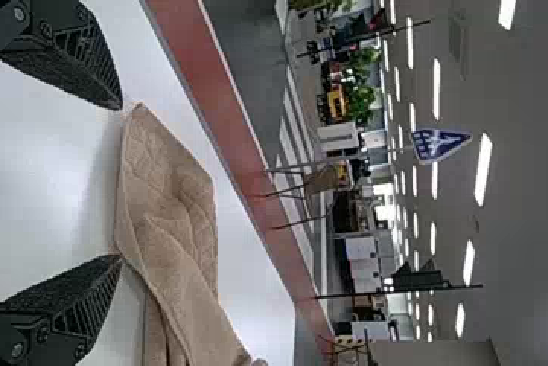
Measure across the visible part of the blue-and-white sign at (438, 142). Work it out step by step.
Actual size ~ 50.9 cm
Opposite edges: (414, 149), (471, 134)
Apparent size = sqrt((471 - 414)**2 + (149 - 134)**2) = 59 px
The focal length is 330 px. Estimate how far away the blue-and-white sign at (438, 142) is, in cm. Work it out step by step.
Depth = focal length * actual size / apparent size = 330 * 50.9 / 59 = 284.7 cm
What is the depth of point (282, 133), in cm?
491.3
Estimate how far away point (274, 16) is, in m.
5.831
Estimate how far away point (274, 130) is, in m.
4.471
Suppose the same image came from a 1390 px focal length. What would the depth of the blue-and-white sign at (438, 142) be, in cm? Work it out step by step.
Depth = focal length * actual size / apparent size = 1390 * 50.9 / 59 = 1199.2 cm
